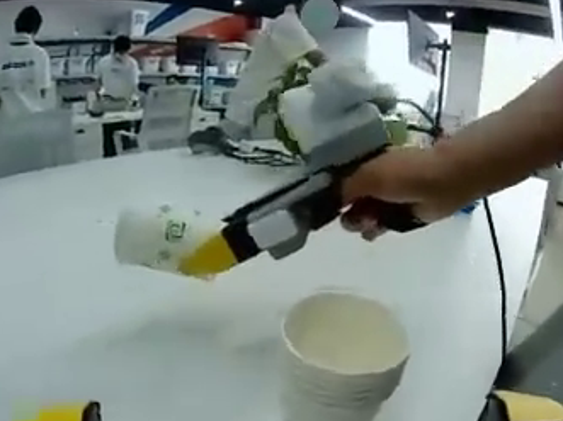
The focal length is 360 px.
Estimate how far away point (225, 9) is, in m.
5.43
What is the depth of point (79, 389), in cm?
24.5
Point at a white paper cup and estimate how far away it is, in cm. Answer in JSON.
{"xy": [153, 236], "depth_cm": 27.8}
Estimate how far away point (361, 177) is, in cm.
25.1
